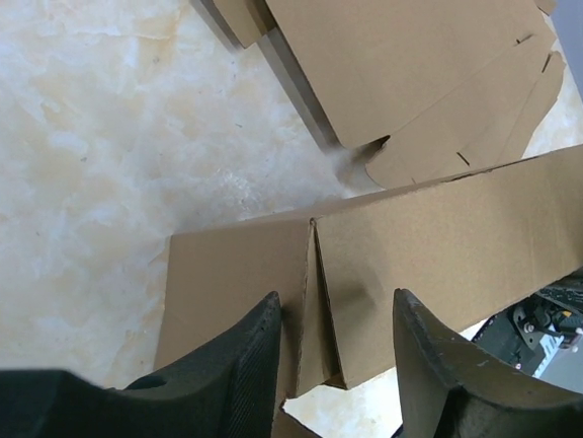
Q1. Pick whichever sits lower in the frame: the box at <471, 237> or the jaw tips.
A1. the jaw tips

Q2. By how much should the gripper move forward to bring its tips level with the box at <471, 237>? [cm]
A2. 3.5

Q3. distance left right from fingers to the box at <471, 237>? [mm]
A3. 53 right

